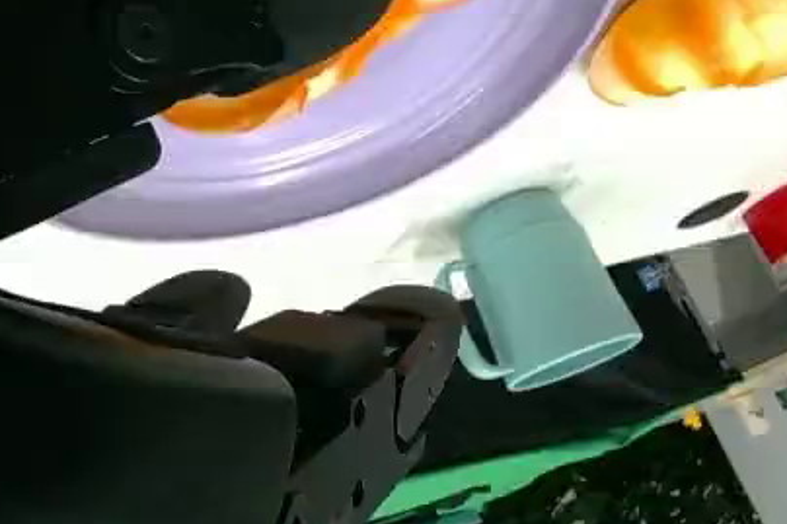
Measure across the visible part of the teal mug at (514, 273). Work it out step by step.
Real span ≈ 11.4 cm
Edge pixels: (481, 208), (566, 377)
Span in pixels = √((566 − 481)² + (377 − 208)²) = 189 px
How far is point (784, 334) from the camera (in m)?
1.787
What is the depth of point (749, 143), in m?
0.481
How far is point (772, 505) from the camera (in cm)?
238.3
